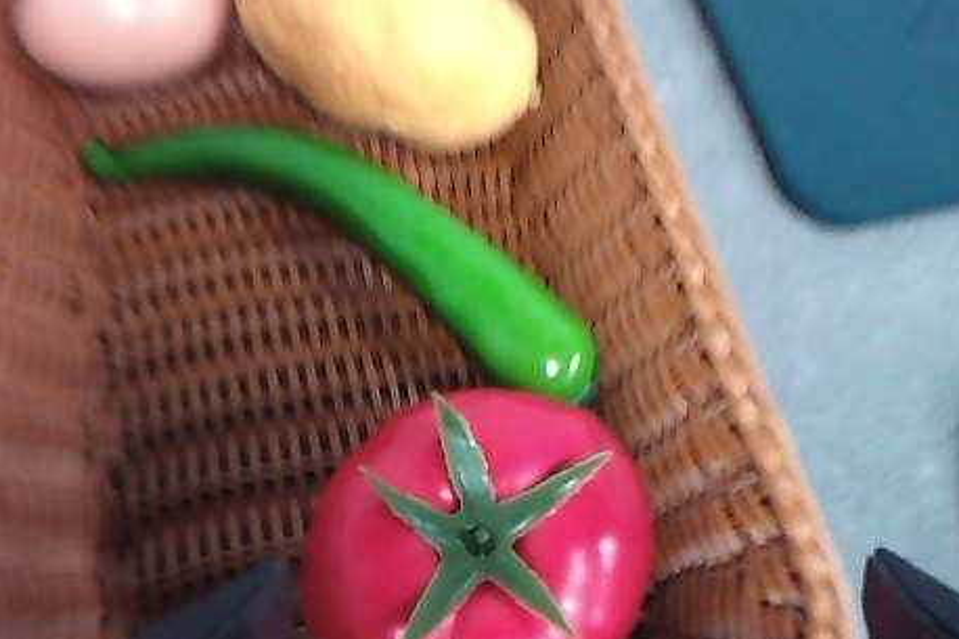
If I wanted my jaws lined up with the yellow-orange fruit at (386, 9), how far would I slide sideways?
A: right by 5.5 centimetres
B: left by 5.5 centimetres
B
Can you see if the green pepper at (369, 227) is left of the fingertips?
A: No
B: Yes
B
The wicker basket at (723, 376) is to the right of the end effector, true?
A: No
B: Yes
B
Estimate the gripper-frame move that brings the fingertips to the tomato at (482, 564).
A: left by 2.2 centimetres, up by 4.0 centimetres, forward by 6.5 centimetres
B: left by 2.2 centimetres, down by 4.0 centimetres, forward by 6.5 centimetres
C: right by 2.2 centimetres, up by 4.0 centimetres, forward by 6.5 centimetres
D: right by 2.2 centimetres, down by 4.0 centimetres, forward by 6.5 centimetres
B
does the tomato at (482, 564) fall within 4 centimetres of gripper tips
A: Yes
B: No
B
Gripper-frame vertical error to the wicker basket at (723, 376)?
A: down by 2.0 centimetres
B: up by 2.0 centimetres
A
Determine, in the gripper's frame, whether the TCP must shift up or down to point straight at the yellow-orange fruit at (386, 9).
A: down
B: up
B
